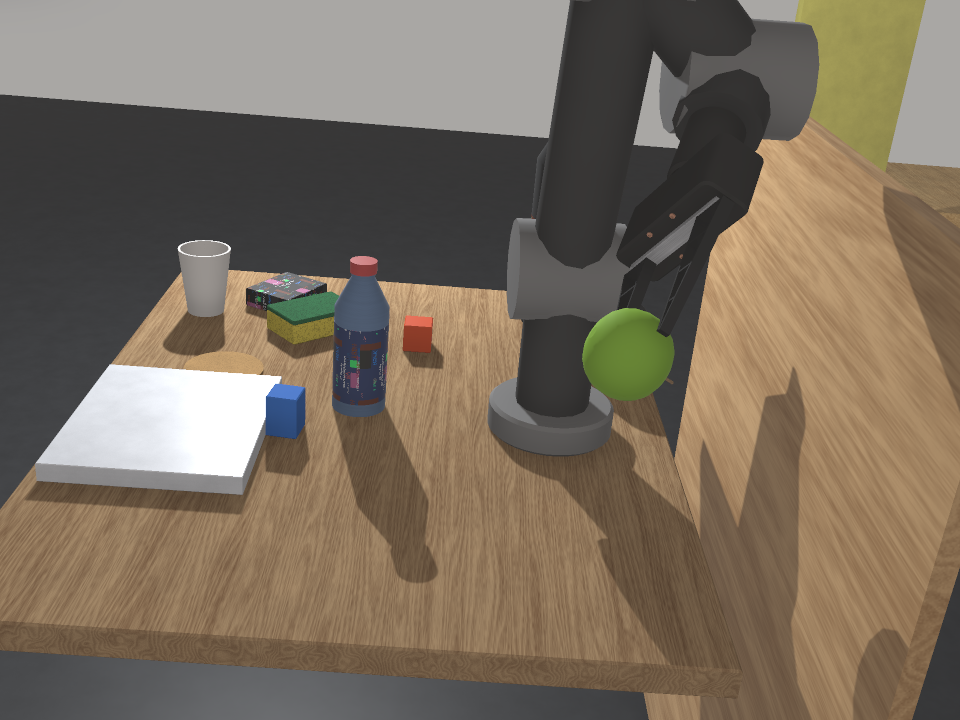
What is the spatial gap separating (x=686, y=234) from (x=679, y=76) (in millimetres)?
184

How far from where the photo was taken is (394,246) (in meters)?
3.980

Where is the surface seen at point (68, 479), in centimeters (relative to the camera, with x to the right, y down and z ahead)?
(-40.1, 11.6, 105.4)

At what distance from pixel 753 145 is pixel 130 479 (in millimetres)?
670

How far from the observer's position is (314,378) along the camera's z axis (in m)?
1.313

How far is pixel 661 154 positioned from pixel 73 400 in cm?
378.4

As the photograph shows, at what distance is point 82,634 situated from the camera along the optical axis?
0.868 m

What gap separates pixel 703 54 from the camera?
95.8 centimetres

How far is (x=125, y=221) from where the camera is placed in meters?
3.998

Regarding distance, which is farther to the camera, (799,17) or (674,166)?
(799,17)

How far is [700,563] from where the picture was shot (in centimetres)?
101.7

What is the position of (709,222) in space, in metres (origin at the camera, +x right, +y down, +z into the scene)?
(0.178, -0.107, 0.839)

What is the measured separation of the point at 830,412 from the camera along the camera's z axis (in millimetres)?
1071

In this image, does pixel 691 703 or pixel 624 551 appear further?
pixel 691 703

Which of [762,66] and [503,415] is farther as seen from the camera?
[503,415]

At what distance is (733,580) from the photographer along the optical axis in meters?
1.372

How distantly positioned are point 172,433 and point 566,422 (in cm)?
41.8

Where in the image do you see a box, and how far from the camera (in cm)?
(162, 431), 112.3 cm

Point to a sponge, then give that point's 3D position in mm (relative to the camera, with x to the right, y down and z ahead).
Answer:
(303, 317), at (-228, -55, 1397)
